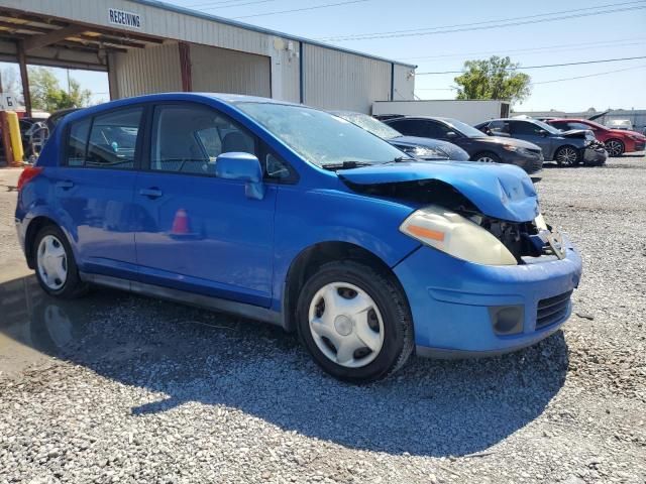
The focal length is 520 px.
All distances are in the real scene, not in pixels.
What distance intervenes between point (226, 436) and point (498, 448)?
1.28 meters

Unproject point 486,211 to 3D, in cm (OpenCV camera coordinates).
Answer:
(90, -17, 289)

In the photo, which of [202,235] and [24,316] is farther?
[24,316]

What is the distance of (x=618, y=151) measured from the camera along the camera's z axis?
20656 mm

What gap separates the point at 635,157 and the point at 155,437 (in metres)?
22.3

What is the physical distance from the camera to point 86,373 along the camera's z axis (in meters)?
3.19

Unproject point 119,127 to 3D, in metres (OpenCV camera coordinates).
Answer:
(-1.59, -0.89, 4.07)

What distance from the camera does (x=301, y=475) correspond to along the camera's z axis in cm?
223

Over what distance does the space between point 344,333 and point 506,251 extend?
39.1 inches

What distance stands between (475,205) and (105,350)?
258 cm

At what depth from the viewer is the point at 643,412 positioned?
8.79 feet

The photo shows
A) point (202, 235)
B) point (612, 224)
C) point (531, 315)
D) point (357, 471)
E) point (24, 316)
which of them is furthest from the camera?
point (612, 224)

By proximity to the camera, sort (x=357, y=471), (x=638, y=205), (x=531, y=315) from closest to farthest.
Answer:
(x=357, y=471) < (x=531, y=315) < (x=638, y=205)

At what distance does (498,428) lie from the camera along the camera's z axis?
8.46ft

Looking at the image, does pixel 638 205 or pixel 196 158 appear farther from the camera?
pixel 638 205

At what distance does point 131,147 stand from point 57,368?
165cm

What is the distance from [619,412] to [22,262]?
5806 mm

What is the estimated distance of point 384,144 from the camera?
13.5ft

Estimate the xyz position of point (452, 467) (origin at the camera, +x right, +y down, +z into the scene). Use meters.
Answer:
(0.57, 0.99, 2.29)

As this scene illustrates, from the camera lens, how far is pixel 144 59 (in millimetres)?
22344

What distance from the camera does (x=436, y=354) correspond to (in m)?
2.76

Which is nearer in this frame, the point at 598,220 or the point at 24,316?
the point at 24,316

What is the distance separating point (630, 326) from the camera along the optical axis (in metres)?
3.77
